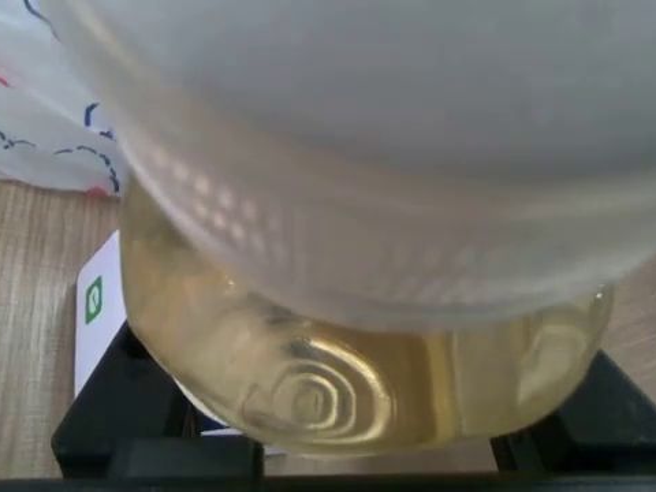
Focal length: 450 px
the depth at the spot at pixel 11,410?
About 162 mm

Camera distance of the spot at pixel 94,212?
About 234 mm

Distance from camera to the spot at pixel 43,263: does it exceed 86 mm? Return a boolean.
True

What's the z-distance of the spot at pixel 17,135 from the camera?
About 192 mm

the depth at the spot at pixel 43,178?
About 212 mm

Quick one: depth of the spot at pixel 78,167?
About 211 mm

